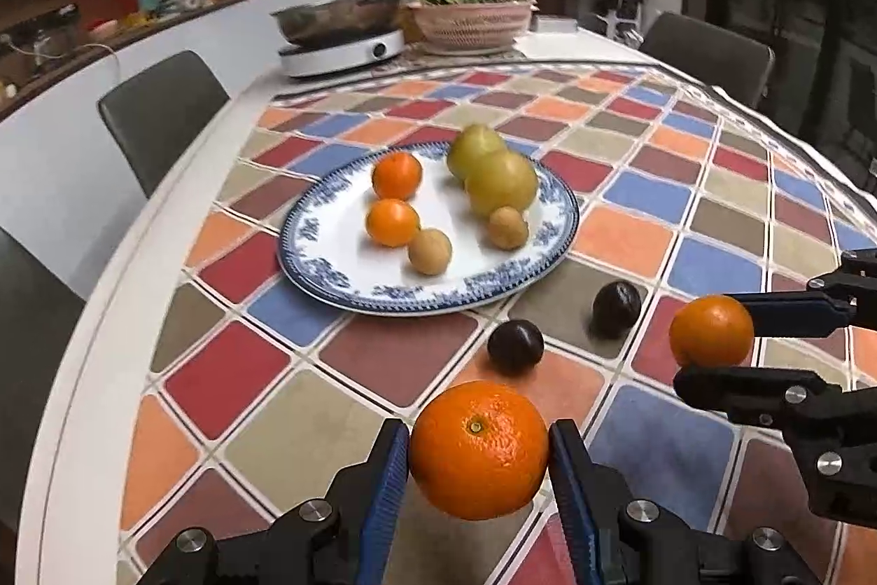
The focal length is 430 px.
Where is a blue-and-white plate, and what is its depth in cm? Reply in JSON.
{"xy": [325, 251], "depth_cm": 27.9}
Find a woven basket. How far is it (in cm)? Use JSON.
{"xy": [461, 26], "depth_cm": 62.8}
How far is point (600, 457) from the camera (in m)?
0.182
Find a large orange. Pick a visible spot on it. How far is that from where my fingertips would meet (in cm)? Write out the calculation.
Where the fingertips would meet: pixel (477, 434), depth ≈ 13.1 cm
Large orange: pixel (481, 441), depth ≈ 10.4 cm
Ahead = object depth - fingertip depth = 10.4 - 13.1 = -2.7 cm
Right of the fingertips ≈ 0.1 cm
Down from the fingertips ≈ -0.5 cm
Distance = √(ahead² + right² + down²) = √((-2.7)² + 0.1² + (-0.5)²) = 2.7 cm
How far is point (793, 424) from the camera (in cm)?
9.6
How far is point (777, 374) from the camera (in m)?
0.111
